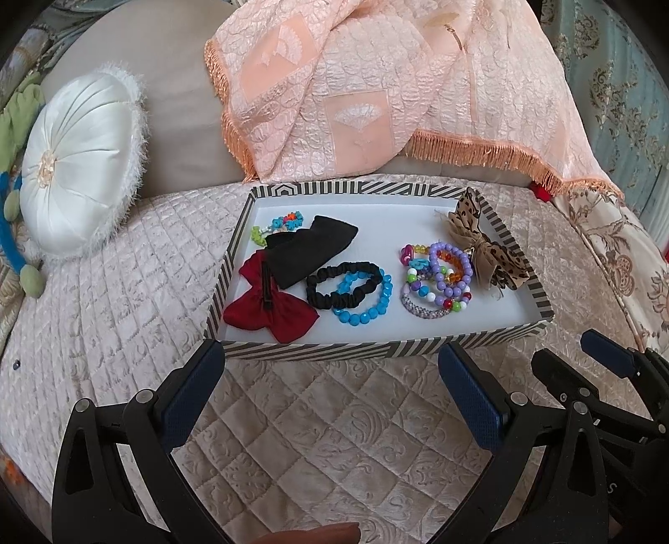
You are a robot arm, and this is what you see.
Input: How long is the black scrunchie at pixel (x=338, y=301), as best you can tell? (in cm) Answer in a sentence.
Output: Tip to tip, the black scrunchie at pixel (x=338, y=301) measures about 6.9 cm.
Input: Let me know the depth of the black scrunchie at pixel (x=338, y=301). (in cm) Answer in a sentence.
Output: Looking through the camera, the black scrunchie at pixel (x=338, y=301) is about 23.2 cm away.
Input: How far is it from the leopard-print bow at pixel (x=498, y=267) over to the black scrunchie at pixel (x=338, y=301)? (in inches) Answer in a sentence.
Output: Between the leopard-print bow at pixel (x=498, y=267) and the black scrunchie at pixel (x=338, y=301), the distance is 6.5 in.
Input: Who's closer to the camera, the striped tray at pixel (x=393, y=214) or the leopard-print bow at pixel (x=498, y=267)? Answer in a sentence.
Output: Of the two, the striped tray at pixel (x=393, y=214) and the leopard-print bow at pixel (x=498, y=267), the one nearest the camera is the leopard-print bow.
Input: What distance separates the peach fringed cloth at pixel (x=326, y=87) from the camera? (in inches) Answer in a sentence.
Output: The z-distance from the camera to the peach fringed cloth at pixel (x=326, y=87) is 12.8 in.
